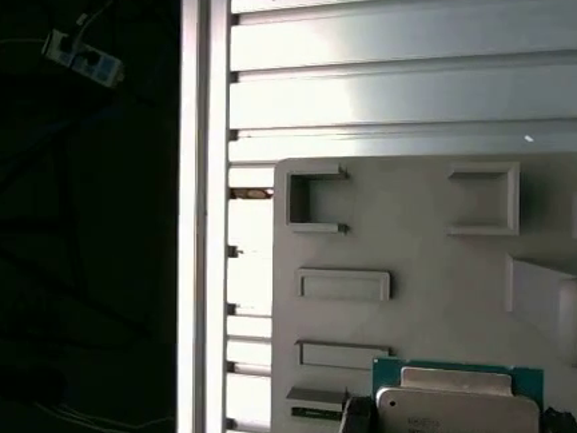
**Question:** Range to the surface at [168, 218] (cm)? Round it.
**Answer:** 123cm.

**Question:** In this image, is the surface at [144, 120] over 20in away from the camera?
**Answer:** Yes.

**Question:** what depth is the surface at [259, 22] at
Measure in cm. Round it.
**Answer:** 36cm.

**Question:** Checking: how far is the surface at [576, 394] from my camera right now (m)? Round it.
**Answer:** 0.31m.

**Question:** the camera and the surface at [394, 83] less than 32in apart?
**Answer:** Yes.

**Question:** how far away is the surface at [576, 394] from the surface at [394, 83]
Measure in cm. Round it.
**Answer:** 21cm.

